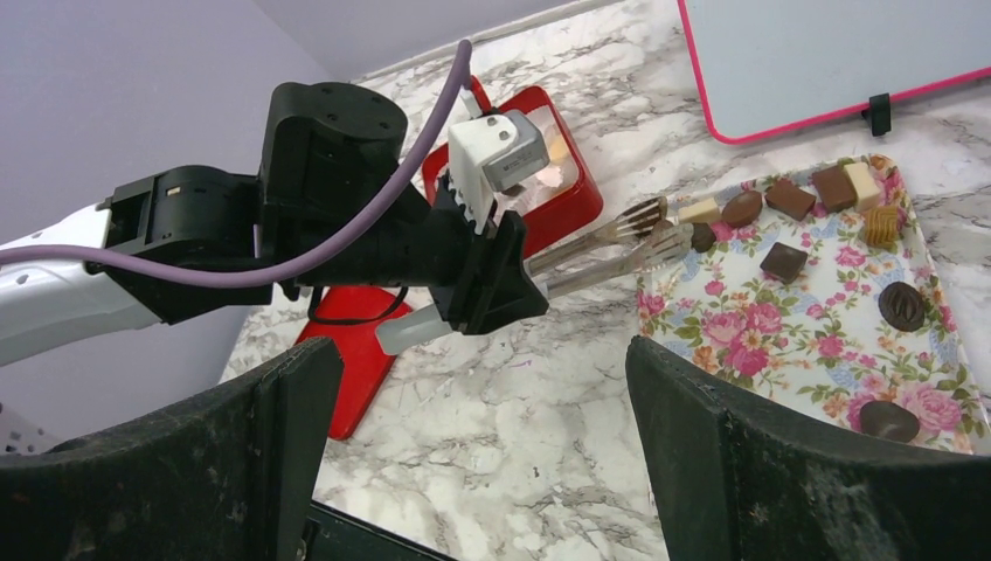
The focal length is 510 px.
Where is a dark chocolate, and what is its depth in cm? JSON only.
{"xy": [789, 199], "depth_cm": 42.8}
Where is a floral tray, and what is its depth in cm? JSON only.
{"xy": [796, 341], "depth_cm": 39.2}
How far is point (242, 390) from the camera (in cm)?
9.9
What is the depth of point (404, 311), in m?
0.63
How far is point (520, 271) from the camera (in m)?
0.37
